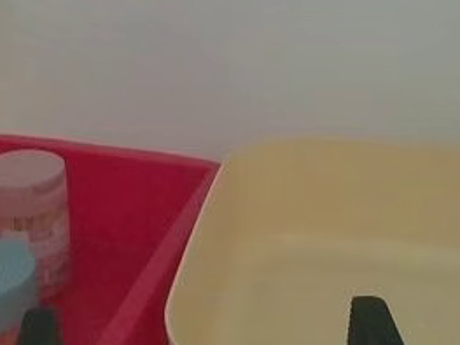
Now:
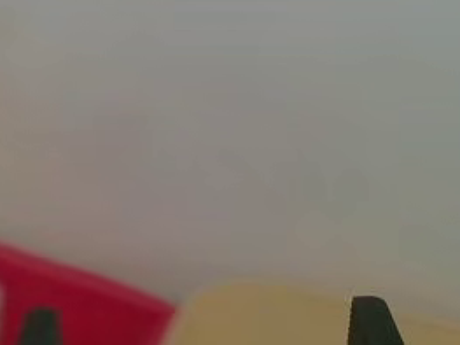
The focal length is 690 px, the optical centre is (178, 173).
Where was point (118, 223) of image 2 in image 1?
[157, 123]
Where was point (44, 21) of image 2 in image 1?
out of view
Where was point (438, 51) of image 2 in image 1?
out of view
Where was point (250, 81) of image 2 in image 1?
out of view
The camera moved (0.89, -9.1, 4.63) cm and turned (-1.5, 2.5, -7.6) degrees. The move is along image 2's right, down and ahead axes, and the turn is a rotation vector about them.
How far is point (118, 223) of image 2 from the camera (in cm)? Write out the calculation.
Match in image 1: (157, 123)
Lens distortion: small
Without the rotation = (157, 123) rotated by (1.5, -2.5, 7.6) degrees = (135, 100)
Parallax in y = 100 - 223 = -123 px
Pixels from centre = 100 - 173 = -73 px
Depth = (focal length * move down - pixels from centre * move ahead) / parallax = (690 * (-9.1) - (-73) * 4.63) / (-123) = (-6279 - (-337.99)) / (-123) = -5941.01 / (-123) = 48.3 cm
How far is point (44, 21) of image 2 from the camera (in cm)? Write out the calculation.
Match in image 1: out of view, so can't triangulate
Depth by eye: about 43.5 cm
